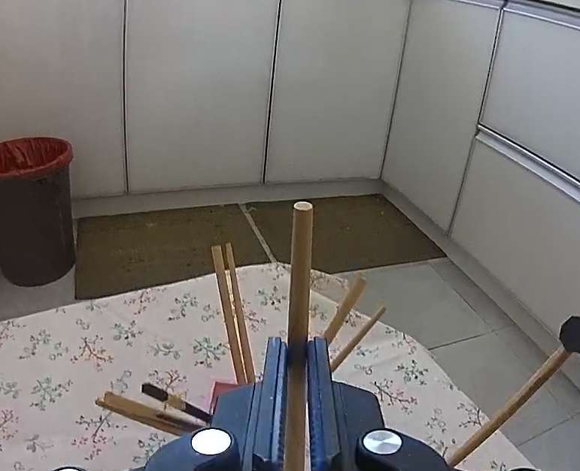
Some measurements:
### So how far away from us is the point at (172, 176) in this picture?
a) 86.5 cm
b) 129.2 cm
b) 129.2 cm

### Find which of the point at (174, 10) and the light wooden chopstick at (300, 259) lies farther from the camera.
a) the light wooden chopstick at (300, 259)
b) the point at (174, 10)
b) the point at (174, 10)

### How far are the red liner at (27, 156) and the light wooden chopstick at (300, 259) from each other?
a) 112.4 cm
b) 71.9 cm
a) 112.4 cm

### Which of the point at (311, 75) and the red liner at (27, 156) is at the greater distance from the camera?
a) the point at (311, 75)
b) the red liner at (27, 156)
a) the point at (311, 75)

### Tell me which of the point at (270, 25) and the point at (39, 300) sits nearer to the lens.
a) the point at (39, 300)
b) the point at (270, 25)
a) the point at (39, 300)

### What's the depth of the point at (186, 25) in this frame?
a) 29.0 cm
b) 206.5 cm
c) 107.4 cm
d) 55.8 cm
c) 107.4 cm

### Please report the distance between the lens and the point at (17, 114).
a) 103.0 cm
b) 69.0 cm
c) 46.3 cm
a) 103.0 cm

